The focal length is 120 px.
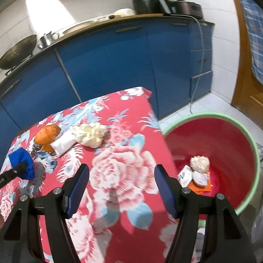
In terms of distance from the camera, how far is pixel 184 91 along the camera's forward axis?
0.941 meters

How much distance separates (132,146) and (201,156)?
11.04 inches

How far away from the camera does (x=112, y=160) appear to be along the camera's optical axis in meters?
0.205

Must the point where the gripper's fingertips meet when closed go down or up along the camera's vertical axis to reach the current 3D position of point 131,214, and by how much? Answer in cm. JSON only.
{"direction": "down", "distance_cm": 7.1}

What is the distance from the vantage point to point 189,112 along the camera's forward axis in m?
1.014

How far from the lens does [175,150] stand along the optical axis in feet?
1.134

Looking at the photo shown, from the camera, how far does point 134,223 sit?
0.129 m

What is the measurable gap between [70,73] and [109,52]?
0.216 meters

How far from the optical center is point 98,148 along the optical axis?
23.0 cm

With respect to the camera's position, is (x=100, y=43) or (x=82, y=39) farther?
(x=100, y=43)

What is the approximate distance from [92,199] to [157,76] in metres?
0.764

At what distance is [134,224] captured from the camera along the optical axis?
0.422 feet

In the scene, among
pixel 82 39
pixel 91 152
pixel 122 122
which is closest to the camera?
pixel 91 152

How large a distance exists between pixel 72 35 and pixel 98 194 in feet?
1.903

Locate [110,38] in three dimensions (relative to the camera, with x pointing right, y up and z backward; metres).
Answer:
(-0.092, 0.446, -0.468)

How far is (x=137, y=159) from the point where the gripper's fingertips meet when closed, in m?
0.071

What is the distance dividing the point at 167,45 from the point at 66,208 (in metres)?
0.855

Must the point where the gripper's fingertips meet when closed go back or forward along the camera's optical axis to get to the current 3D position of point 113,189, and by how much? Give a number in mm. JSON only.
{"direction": "forward", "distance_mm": 41}

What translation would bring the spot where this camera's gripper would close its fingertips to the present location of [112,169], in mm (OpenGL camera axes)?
(-22, -23, -66)

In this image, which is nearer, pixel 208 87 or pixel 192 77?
pixel 192 77

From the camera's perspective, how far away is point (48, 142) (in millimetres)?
214

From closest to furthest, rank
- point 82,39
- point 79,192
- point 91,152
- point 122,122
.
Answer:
point 79,192 < point 91,152 < point 122,122 < point 82,39

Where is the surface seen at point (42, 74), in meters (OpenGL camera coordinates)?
(-0.400, 0.264, -0.411)

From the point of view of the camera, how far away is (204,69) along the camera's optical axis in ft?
2.946

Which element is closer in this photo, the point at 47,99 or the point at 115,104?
the point at 115,104

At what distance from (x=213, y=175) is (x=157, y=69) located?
0.654 m

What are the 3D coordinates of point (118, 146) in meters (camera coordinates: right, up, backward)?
(-0.024, -0.027, -0.224)
